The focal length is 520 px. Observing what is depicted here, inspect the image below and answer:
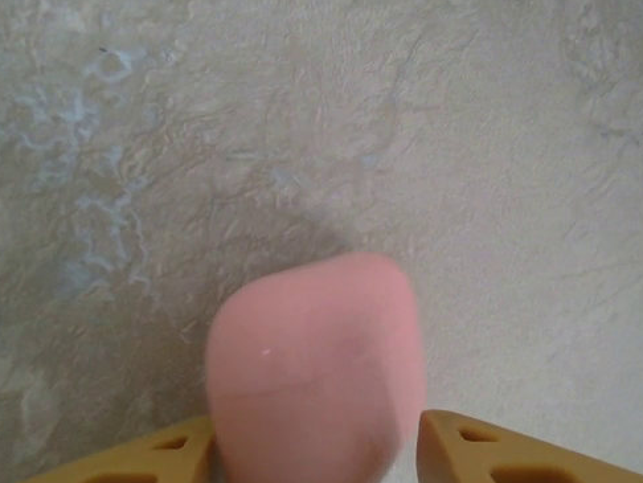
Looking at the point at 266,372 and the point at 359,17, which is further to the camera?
the point at 359,17

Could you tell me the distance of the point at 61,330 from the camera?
0.093 m

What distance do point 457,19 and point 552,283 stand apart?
0.090 m

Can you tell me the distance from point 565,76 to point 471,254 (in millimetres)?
83

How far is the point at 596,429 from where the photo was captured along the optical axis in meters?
0.180

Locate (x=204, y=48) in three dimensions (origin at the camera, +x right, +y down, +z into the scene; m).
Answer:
(-0.025, -0.042, 0.112)

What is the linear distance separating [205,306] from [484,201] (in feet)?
0.302

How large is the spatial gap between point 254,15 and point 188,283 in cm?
6.3

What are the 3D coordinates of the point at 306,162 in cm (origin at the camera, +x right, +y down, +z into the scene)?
(-0.4, -1.9, 12.3)

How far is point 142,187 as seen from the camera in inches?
4.03

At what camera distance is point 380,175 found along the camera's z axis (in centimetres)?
13.5

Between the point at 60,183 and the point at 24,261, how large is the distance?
0.015 metres

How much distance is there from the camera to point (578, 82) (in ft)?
0.618

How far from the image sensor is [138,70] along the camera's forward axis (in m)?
0.104

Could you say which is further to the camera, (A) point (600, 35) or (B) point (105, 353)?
(A) point (600, 35)

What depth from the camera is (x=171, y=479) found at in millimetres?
66

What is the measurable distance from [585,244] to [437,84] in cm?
8.4

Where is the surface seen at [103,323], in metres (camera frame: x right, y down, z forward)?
(-0.041, 0.016, 0.097)

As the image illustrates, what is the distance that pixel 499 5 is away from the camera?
167mm

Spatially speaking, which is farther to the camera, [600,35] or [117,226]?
[600,35]

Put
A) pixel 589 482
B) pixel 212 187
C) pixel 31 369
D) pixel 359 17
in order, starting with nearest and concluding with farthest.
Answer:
pixel 589 482 < pixel 31 369 < pixel 212 187 < pixel 359 17

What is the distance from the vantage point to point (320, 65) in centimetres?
12.8

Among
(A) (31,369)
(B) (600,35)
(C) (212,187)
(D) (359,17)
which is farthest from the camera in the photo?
(B) (600,35)
